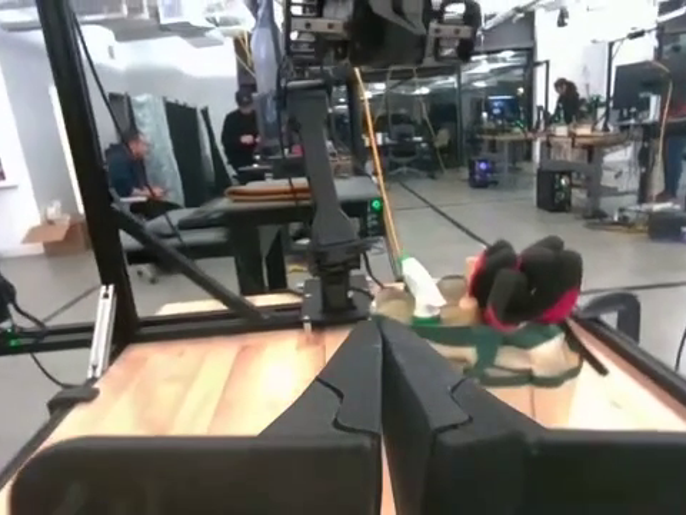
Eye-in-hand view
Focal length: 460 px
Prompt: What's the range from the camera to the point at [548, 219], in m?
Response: 5.096 metres

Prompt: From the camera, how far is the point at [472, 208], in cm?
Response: 574.6 centimetres

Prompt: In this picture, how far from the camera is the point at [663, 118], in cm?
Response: 423.3 centimetres

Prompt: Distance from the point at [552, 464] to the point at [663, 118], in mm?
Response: 5259 millimetres

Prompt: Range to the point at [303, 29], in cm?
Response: 40.4 centimetres

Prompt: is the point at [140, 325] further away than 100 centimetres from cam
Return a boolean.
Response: False

